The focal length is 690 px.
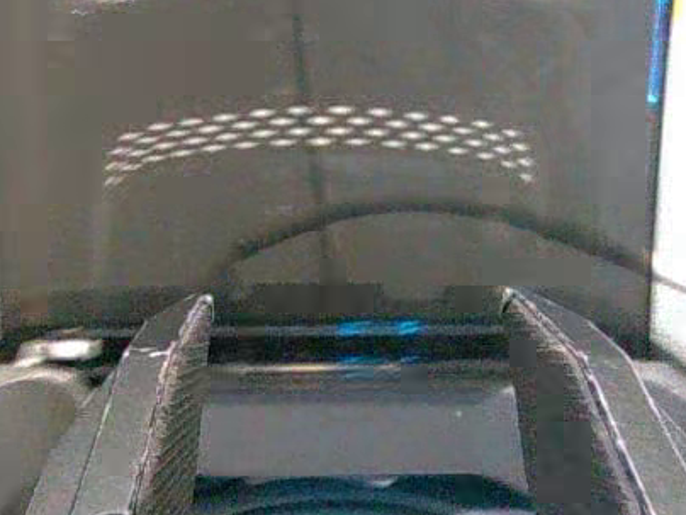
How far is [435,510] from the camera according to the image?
18.45 inches

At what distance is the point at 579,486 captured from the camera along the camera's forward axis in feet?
0.275

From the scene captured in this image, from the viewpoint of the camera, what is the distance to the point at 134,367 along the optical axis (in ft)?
0.278

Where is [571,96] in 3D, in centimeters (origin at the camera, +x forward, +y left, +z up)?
(44.3, -14.0, 10.0)

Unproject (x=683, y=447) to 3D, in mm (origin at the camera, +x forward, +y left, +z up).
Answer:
(78, -35, -20)

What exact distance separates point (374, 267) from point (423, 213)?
4.8cm

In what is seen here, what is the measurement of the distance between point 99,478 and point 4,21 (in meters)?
0.426

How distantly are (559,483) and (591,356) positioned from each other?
17 millimetres

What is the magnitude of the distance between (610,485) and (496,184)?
0.392 m

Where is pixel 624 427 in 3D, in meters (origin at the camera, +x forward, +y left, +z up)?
(0.079, -0.030, -0.018)

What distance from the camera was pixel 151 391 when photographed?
3.16 inches

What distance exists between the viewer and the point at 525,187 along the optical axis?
457 millimetres

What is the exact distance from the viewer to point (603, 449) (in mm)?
79

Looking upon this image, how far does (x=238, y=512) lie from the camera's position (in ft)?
1.506

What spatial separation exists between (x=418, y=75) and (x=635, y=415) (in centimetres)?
38.0

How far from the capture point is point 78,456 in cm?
7.3

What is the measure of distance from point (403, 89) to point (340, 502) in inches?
10.62

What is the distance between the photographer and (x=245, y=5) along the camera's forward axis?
41.9 centimetres
